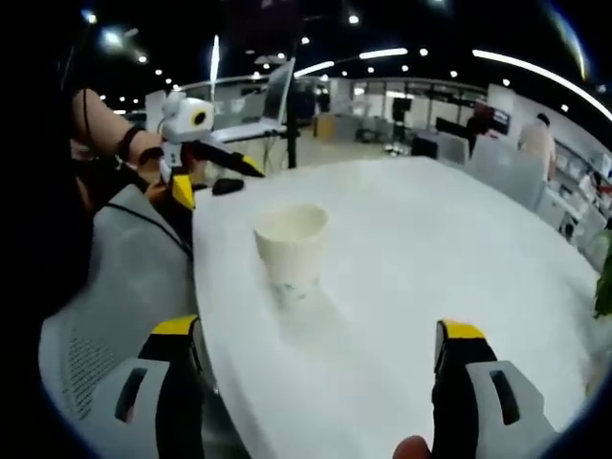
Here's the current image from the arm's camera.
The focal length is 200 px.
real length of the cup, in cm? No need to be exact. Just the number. 9
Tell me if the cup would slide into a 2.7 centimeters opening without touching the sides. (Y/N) N.
